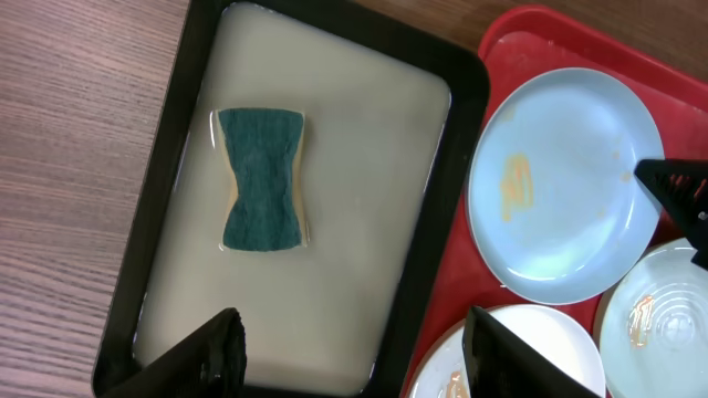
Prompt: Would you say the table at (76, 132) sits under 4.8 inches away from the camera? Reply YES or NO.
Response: NO

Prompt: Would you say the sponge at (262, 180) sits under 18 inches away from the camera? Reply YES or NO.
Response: YES

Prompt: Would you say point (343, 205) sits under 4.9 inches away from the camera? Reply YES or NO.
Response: NO

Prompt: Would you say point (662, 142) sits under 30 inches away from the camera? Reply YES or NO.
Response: YES

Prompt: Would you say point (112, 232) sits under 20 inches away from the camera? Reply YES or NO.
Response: YES

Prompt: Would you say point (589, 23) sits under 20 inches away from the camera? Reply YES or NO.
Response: YES

